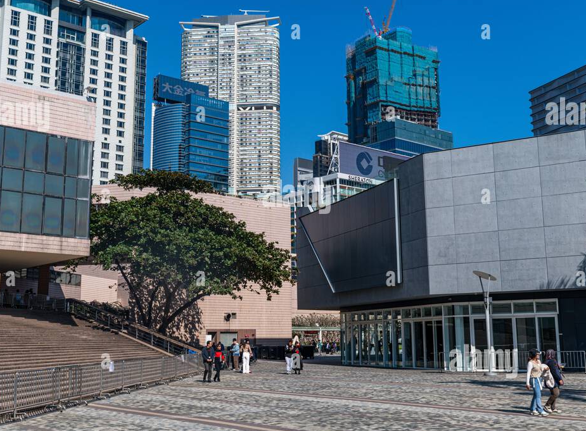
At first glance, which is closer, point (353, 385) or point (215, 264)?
point (353, 385)

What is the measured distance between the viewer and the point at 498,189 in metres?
33.7

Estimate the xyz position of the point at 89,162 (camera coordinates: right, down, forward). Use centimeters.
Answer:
(-1265, -325, 4116)

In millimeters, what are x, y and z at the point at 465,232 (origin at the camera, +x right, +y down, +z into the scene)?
(8900, 885, 33974)

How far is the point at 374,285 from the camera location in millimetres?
38755

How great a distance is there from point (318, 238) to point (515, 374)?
760 inches

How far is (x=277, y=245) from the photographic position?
2831 inches

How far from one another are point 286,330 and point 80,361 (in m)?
44.0

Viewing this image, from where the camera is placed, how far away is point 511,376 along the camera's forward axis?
29.0 meters

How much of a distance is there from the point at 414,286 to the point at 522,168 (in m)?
8.32

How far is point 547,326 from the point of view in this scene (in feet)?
110

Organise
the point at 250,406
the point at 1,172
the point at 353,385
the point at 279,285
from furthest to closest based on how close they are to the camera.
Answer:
1. the point at 279,285
2. the point at 1,172
3. the point at 353,385
4. the point at 250,406

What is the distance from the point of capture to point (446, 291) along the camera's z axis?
34.0 meters

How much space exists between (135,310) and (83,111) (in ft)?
68.8

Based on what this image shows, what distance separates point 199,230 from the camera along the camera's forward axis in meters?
43.6

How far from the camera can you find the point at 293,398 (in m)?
20.2

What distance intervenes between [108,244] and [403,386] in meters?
25.4

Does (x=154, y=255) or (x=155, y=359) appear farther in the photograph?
(x=154, y=255)

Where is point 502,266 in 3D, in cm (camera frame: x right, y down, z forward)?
(1049, 258, 3309)

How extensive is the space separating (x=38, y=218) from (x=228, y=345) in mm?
32137

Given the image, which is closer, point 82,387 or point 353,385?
point 82,387

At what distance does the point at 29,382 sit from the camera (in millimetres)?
15788

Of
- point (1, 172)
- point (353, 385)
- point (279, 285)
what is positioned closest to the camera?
point (353, 385)
